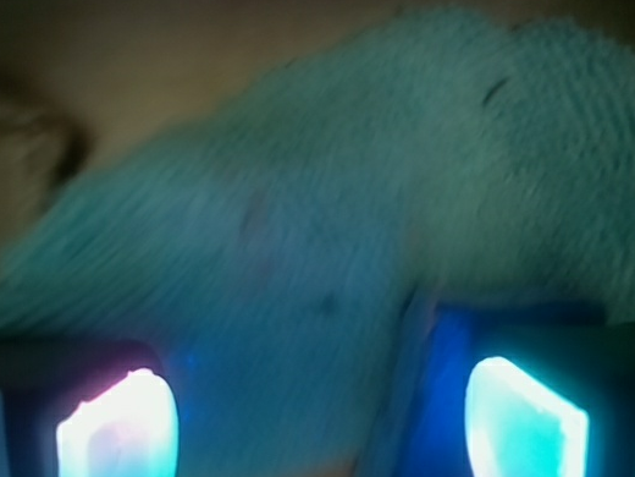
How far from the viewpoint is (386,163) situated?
0.078m

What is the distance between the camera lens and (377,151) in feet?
0.256

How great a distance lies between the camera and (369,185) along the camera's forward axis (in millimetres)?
78

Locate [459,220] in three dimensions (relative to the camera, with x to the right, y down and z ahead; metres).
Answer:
(0.028, -0.003, 0.078)

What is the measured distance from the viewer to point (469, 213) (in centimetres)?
7.8

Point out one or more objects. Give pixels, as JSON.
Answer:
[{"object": "teal cloth", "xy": [338, 232]}]

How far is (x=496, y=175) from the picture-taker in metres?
0.079

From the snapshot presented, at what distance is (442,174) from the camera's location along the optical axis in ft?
0.256

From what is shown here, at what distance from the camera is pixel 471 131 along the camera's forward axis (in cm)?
7.8

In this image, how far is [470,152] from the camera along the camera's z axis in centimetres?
7.8
